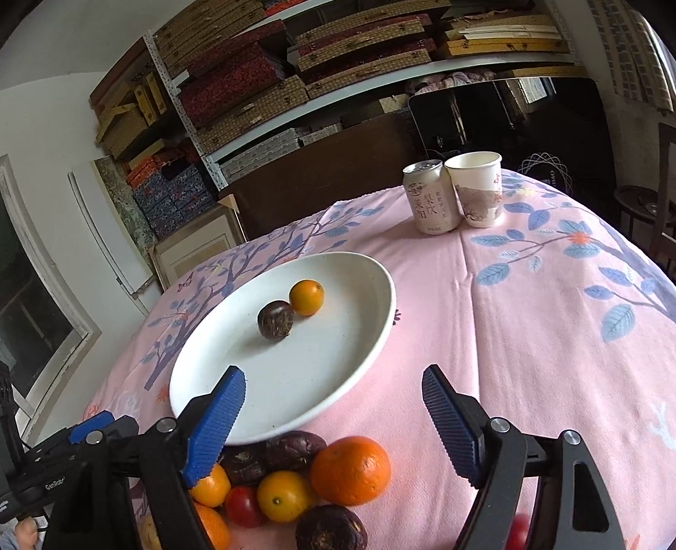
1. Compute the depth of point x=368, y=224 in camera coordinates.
45.4 cm.
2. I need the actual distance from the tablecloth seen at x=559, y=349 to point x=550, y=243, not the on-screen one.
13.3 cm.
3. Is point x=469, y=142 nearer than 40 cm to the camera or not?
No.
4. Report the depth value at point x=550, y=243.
22.2 cm.
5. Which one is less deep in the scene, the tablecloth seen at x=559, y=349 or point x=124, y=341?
The tablecloth seen at x=559, y=349.
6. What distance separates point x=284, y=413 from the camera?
19.6 cm.
